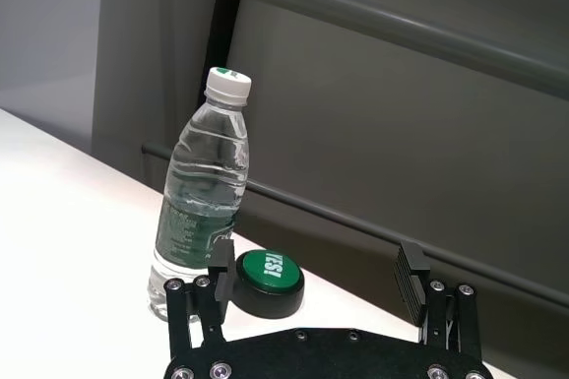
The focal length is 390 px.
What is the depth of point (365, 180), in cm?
86.2
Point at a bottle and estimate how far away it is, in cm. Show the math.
Pixel: (208, 169)
Endpoints: (164, 188), (239, 203)
Apparent size = √((239 - 164)² + (203 - 188)²) = 76 px
Actual size ≈ 5.3 cm
Depth = focal length · actual size / apparent size = 390 · 5.3 / 76 = 27.2 cm
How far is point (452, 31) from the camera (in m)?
0.568
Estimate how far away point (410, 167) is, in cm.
82.3
